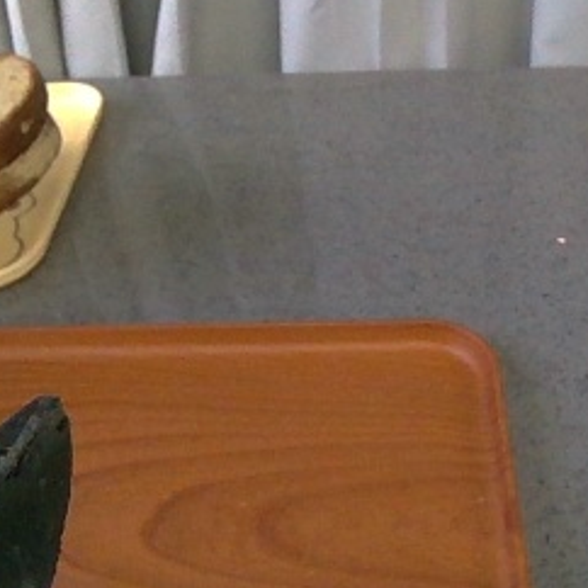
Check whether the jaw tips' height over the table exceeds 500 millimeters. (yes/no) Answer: no
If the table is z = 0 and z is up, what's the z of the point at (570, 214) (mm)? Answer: 0 millimeters
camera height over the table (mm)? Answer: 316 millimeters
